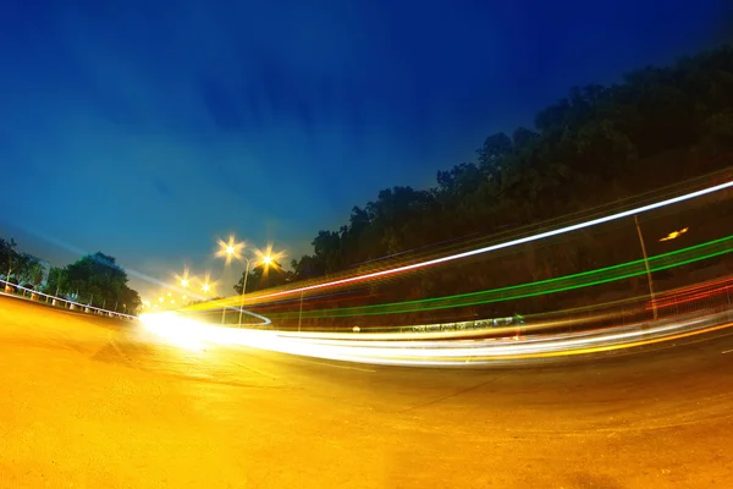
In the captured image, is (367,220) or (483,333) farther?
(367,220)

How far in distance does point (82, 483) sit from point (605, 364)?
13.3 m

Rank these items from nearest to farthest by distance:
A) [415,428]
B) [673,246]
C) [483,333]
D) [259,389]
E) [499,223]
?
[415,428]
[259,389]
[483,333]
[673,246]
[499,223]

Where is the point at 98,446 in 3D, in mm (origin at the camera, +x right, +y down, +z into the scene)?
(-2881, 2173, 4770)

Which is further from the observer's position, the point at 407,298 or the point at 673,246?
the point at 407,298

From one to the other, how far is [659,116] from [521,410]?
1806 inches

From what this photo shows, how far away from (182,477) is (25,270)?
9269 cm

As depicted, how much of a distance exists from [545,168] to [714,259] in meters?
17.3

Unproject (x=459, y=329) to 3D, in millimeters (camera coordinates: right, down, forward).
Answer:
(7652, 6952, 36344)

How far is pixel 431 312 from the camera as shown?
51.1 m

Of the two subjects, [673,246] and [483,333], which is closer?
[483,333]

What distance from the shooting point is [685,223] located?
36.5 metres

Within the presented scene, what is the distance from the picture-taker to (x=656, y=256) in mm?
36906

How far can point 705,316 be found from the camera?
850 inches

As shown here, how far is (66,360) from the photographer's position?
350 inches

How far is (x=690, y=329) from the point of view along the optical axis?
19.2 m

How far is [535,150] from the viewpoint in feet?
152

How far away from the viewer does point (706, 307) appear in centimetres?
2314

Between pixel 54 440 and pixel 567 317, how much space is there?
35.2 metres

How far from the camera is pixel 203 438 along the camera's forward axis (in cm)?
558

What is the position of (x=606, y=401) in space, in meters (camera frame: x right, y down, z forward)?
(4.63, 3.03, 8.55)

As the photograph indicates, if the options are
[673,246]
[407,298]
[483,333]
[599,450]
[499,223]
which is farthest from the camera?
[407,298]

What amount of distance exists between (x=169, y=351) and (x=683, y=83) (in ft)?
163
